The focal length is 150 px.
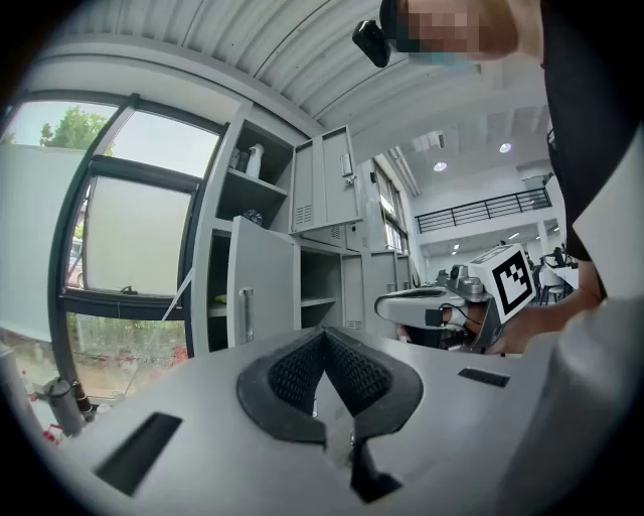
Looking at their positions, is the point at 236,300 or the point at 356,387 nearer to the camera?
the point at 356,387

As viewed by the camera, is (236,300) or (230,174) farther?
(230,174)

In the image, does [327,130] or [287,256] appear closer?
[287,256]

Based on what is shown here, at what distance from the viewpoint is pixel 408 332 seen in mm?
198

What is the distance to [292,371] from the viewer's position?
0.231 feet

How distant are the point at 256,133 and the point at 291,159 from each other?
0.196 meters

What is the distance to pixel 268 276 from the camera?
14.99 inches

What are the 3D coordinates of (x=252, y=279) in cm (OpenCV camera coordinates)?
(-15.5, 5.2, 31.7)

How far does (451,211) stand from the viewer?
13.960 ft

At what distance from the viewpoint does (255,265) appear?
13.04 inches

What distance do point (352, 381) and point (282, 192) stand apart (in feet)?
2.100

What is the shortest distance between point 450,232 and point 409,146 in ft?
10.463

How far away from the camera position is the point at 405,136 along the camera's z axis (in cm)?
124.8

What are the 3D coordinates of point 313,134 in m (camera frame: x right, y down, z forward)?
(-0.084, -1.212, 1.273)

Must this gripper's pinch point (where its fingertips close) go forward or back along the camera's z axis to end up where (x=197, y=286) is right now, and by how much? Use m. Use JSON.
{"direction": "forward", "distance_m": 0.186}

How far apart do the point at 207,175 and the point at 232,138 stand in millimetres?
738

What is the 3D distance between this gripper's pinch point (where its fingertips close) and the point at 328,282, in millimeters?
673

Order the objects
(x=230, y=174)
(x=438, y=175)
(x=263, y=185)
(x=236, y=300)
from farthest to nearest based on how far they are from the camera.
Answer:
(x=438, y=175) > (x=263, y=185) > (x=230, y=174) > (x=236, y=300)

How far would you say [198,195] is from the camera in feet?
2.701

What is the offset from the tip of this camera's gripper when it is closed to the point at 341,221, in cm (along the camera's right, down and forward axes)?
(5.0, -15.8, 33.2)

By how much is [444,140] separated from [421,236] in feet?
10.613

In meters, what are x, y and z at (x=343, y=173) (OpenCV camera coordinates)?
(0.073, -0.277, 0.470)

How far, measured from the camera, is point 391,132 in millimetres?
1293

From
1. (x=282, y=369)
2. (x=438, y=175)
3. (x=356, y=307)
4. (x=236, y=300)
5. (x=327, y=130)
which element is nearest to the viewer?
(x=282, y=369)

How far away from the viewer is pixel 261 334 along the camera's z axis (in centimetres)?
32.5

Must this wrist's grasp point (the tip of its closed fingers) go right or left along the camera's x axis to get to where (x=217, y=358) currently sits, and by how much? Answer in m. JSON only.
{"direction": "left", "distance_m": 0.062}
